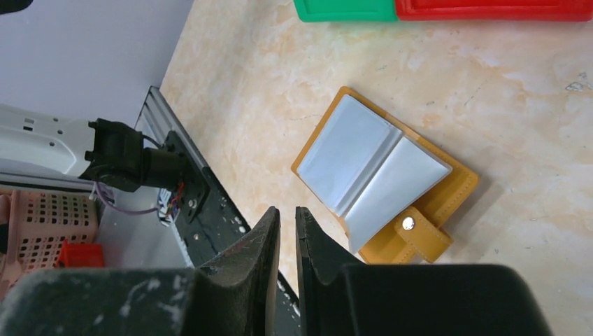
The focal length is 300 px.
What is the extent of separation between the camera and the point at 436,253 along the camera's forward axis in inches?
7.72

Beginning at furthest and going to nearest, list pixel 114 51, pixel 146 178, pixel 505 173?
pixel 114 51, pixel 146 178, pixel 505 173

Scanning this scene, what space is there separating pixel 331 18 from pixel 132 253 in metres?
0.58

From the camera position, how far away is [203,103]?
518 mm

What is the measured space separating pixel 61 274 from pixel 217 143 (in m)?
0.45

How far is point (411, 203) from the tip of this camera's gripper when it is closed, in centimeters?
11.0

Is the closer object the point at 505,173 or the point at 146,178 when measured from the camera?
the point at 505,173

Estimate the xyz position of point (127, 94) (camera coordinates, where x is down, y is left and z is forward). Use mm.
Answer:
(-174, 391, 694)

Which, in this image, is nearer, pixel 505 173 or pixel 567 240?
pixel 567 240

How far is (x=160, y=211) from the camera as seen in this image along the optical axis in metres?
0.54

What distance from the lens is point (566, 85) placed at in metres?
0.18

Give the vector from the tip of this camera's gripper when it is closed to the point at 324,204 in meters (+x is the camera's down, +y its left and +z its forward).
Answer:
(0.012, -0.030, 0.137)

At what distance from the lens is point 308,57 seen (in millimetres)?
351

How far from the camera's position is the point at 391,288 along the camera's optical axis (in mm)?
32

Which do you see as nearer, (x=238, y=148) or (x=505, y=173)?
(x=505, y=173)

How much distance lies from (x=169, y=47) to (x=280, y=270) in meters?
0.59

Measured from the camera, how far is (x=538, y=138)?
7.45 inches

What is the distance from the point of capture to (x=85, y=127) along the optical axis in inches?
15.41

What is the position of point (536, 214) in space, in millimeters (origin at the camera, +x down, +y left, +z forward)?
(27, -147, 184)

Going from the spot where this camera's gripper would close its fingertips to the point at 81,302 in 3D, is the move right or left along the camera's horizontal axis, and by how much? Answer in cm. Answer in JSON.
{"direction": "left", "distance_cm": 1.8}

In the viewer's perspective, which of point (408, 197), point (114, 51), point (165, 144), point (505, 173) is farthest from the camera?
point (114, 51)

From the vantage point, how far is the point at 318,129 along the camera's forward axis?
0.31 meters

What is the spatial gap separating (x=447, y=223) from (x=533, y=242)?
50 millimetres

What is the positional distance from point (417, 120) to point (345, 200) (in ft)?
0.30

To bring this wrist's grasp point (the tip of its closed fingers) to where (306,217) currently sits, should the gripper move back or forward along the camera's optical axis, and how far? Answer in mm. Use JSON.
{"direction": "back", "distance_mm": 24}

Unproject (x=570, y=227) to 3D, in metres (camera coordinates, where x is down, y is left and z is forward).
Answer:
(0.033, -0.158, 0.172)

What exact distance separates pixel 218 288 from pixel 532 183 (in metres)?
0.22
